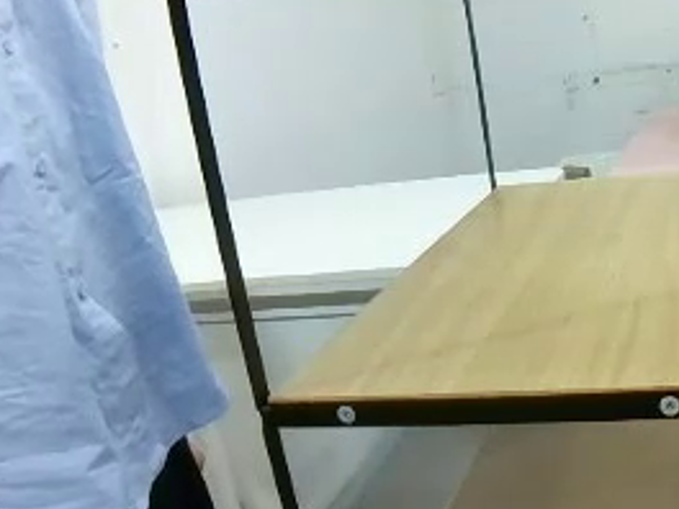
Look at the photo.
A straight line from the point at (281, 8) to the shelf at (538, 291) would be 208cm long.
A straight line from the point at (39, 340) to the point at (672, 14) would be 322cm long.
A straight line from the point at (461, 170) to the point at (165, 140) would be 178cm long.
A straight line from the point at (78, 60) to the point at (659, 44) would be 310cm long.
